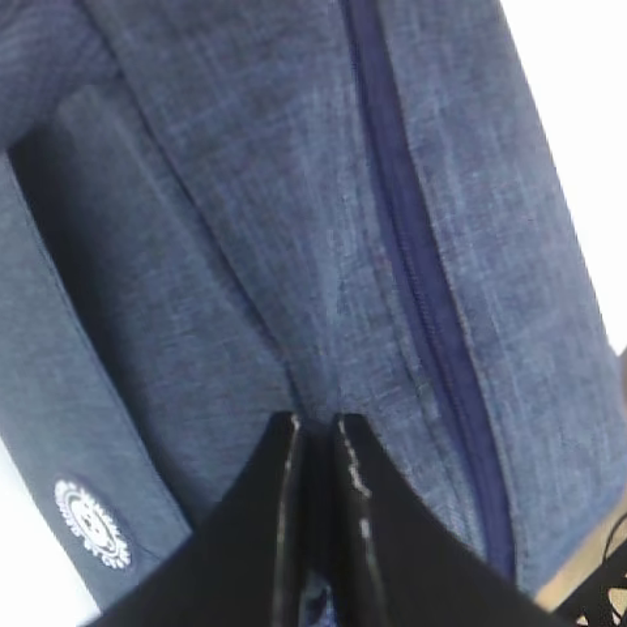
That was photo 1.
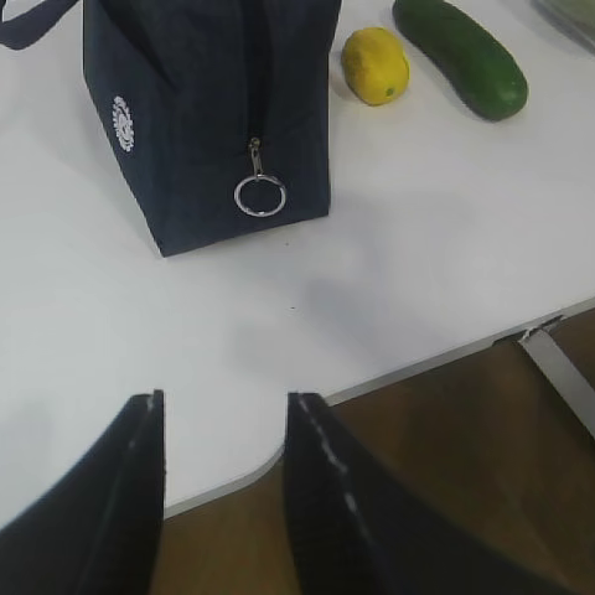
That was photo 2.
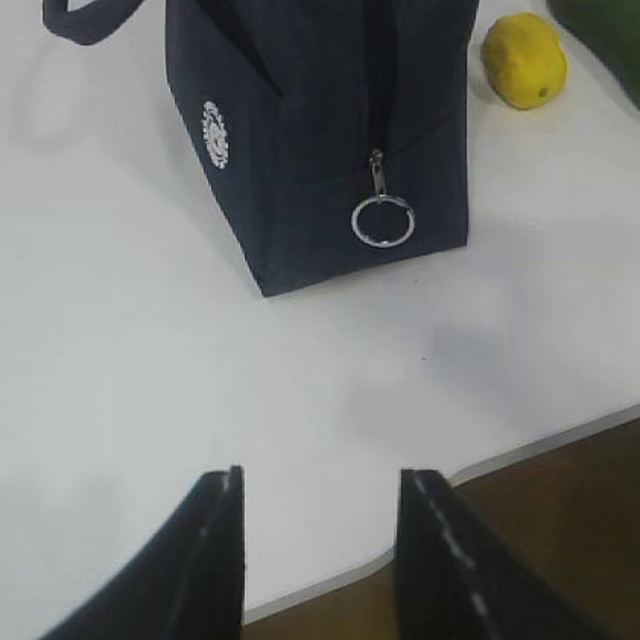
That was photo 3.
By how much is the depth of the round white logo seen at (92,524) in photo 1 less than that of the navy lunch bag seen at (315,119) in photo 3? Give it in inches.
7.1 inches
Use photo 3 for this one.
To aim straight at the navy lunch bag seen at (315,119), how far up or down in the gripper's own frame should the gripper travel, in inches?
1.4 inches up
